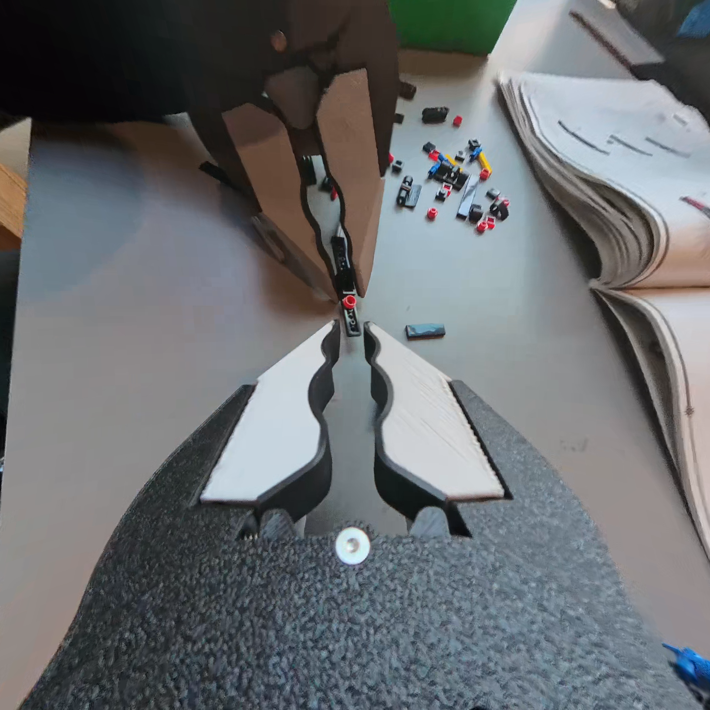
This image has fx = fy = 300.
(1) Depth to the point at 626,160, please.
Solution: That's 234 mm.
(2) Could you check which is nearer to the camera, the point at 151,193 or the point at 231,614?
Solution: That's the point at 231,614.
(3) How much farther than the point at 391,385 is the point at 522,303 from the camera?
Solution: 107 mm more distance.
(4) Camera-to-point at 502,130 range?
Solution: Its depth is about 272 mm.
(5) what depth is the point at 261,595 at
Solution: It's 46 mm away.
